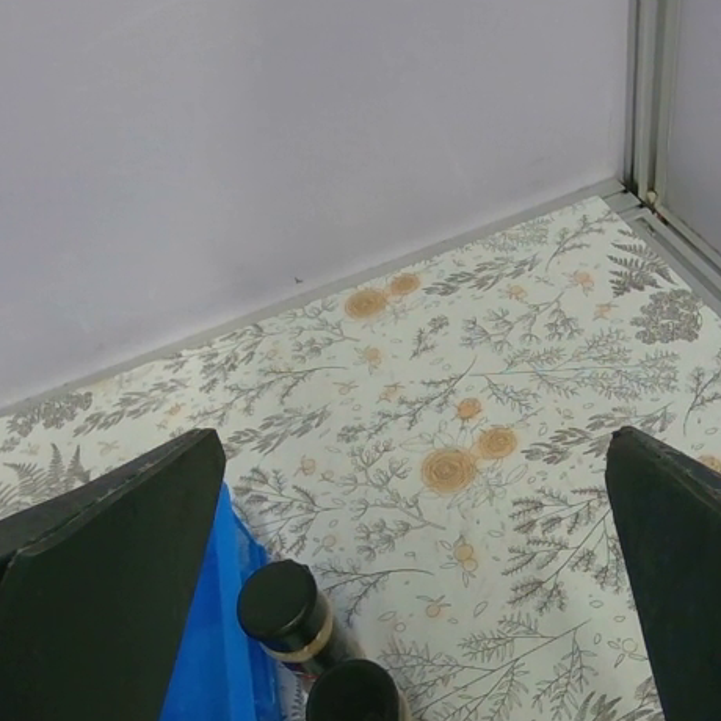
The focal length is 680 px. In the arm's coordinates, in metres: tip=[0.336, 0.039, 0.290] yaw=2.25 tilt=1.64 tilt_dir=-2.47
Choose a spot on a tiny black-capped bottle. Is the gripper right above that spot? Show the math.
Tiny black-capped bottle: at (284, 612)
Where the gripper would land: below the picture
Gap right in the picture ≈ -0.103 m
Gap up in the picture ≈ 0.047 m
Picture right, in the arm's axes = (cos(yaw), sin(yaw)) = (cos(2.25), sin(2.25)) = (-0.628, 0.778)
Picture up, in the arm's axes = (-sin(yaw), cos(yaw)) = (-0.778, -0.628)
Move = gap right × picture right + gap up × picture up = -0.103 × (-0.628, 0.778) + 0.047 × (-0.778, -0.628) = (0.028, -0.110) m
Goal = tip + move = (0.336, 0.039) + (0.028, -0.110) = (0.364, -0.071) m
Length of the move = √(0.028² + (-0.110)²) = 0.114 m
Lined up (within 0.02 m)? 0.114 ≥ 0.02, so no
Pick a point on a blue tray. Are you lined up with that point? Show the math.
Blue tray: at (229, 666)
Where the gripper would land: below the picture
Gap right in the picture ≈ -0.138 m
Gap up in the picture ≈ 0.032 m
Picture right, in the arm's axes = (cos(yaw), sin(yaw)) = (cos(2.25), sin(2.25)) = (-0.628, 0.778)
Picture up, in the arm's axes = (-sin(yaw), cos(yaw)) = (-0.778, -0.628)
Move = gap right × picture right + gap up × picture up = -0.138 × (-0.628, 0.778) + 0.032 × (-0.778, -0.628) = (0.062, -0.127) m
Goal = tip + move = (0.336, 0.039) + (0.062, -0.127) = (0.398, -0.088) m
Length of the move = √(0.062² + (-0.127)²) = 0.141 m
Lined up (within 0.02 m)? 0.141 ≥ 0.02, so no
